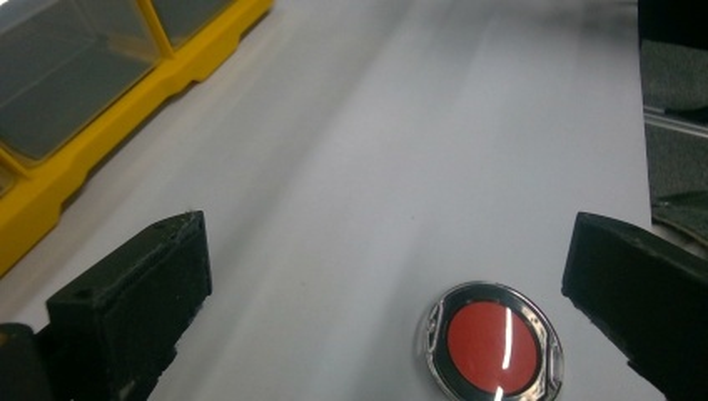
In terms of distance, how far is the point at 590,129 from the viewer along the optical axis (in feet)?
0.850

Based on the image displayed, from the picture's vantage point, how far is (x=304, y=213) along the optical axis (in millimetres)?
219

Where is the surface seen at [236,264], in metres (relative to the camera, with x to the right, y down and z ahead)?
(-0.065, 0.035, 0.200)

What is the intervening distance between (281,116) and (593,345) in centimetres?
23.5

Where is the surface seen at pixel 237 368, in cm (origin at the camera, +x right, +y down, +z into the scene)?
(-5.5, 7.9, 17.0)

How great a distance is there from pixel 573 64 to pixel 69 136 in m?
0.375

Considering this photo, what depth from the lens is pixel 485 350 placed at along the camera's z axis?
165 mm

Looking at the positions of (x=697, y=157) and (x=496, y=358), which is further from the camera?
(x=697, y=157)

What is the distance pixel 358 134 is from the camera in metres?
0.257

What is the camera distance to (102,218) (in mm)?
217

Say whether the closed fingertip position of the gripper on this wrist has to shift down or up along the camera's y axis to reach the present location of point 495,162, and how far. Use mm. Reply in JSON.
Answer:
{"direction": "up", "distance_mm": 33}

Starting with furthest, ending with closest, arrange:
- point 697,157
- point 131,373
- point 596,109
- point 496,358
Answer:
point 697,157 → point 596,109 → point 496,358 → point 131,373

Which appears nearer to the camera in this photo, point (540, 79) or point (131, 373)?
point (131, 373)

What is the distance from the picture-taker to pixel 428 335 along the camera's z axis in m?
0.170

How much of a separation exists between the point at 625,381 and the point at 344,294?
0.450ft

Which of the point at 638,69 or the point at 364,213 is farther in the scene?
the point at 638,69

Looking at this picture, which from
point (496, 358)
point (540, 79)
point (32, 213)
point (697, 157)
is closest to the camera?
point (496, 358)

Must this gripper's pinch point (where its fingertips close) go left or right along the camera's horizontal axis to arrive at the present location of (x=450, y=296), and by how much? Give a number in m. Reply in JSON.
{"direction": "right", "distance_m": 0.038}

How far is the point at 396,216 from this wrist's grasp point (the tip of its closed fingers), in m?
0.106

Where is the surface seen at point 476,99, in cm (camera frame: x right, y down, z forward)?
(9.4, -7.8, 27.8)

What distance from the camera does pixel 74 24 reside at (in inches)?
7.95

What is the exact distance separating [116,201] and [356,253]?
0.153 metres

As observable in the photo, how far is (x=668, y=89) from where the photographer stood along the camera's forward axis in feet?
4.208

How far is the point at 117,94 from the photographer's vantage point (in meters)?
0.238

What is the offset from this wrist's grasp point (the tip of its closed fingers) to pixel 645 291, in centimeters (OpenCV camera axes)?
(4.7, 1.0, -4.3)

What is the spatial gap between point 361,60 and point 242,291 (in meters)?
0.213

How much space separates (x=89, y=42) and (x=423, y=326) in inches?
9.81
